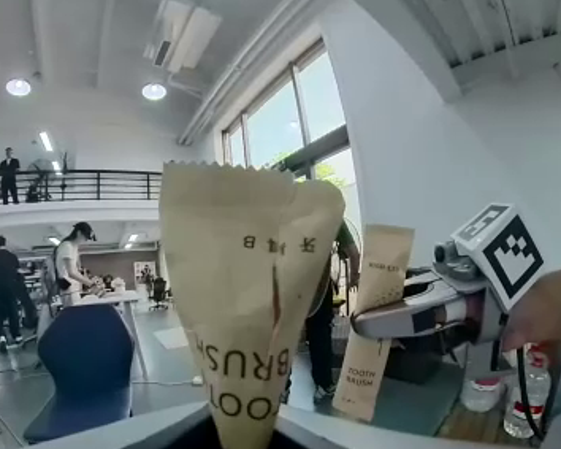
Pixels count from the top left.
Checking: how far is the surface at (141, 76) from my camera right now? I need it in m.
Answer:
4.87 metres
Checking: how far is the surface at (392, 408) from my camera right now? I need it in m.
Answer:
1.24 metres
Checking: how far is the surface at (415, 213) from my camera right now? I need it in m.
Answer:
2.40 metres
